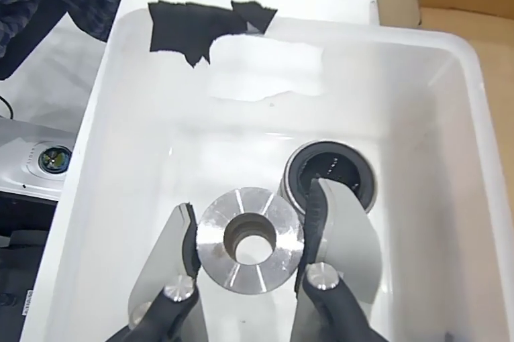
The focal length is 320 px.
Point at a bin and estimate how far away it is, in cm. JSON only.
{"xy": [473, 86], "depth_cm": 16.4}
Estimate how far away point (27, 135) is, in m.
0.49
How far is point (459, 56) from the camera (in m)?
0.17
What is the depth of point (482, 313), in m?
0.14
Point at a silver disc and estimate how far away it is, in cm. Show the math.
Location: (273, 263)
Opposite edges: (249, 187), (249, 294)
Apparent size = 294 - 187 = 107 px
True size ≈ 3.8 cm
Depth = focal length * true size / apparent size = 320 * 3.8 / 107 = 11.4 cm
